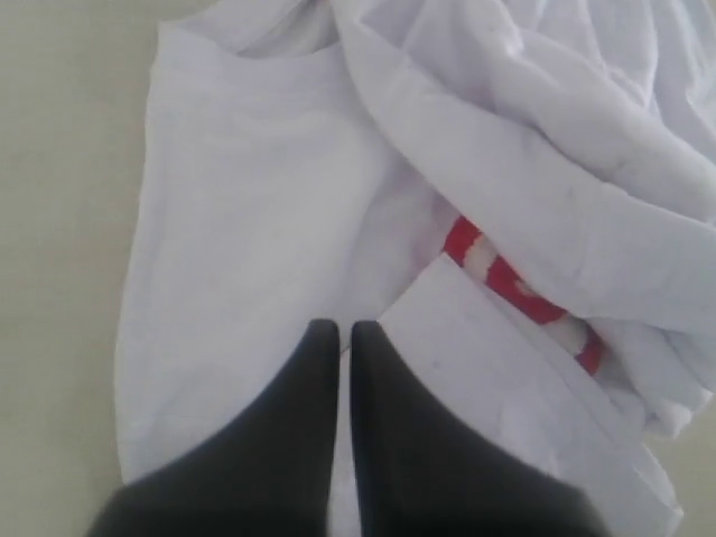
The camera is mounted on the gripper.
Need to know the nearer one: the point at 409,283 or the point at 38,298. point at 38,298
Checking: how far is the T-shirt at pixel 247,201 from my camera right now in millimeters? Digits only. 255
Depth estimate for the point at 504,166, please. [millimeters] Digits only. 232
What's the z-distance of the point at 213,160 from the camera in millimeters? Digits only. 253
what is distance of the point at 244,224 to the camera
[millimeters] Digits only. 253
